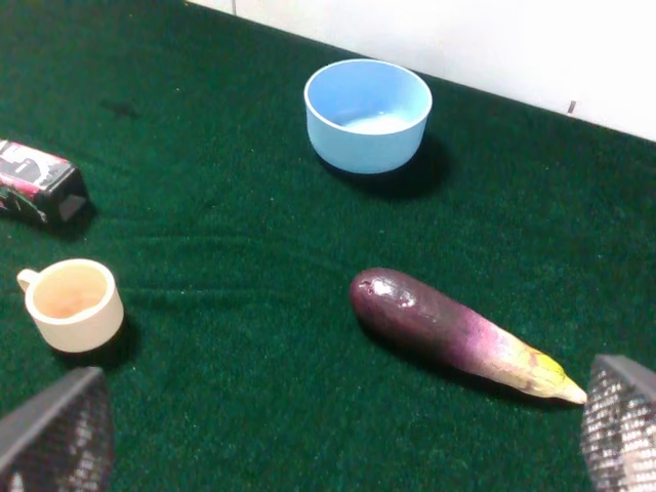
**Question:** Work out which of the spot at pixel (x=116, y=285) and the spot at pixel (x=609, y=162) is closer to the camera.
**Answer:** The spot at pixel (x=116, y=285)

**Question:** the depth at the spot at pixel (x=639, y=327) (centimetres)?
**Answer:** 46.7 centimeters

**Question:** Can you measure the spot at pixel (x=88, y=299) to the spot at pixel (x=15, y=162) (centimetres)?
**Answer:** 13.7 centimeters

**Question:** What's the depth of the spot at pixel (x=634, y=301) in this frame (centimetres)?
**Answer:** 48.3 centimeters

